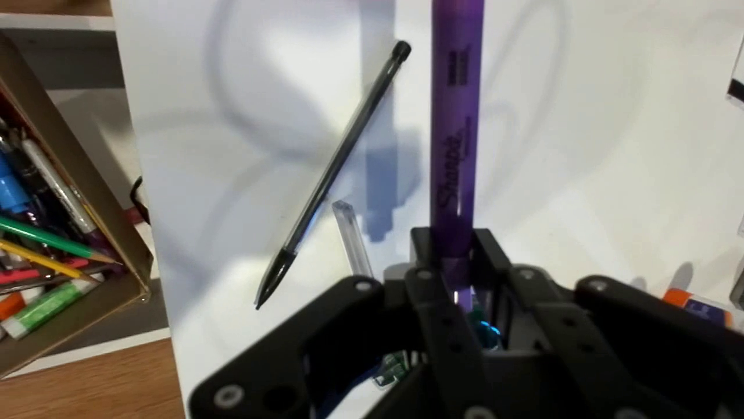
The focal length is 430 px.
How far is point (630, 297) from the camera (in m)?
0.114
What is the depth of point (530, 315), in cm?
10.5
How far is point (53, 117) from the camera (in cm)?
37.3
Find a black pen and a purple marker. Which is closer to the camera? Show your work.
Black pen: at (343, 152), depth ≈ 20.5 cm
Purple marker: at (456, 128), depth ≈ 14.4 cm
Compare the depths: 14.4 < 20.5
Answer: purple marker
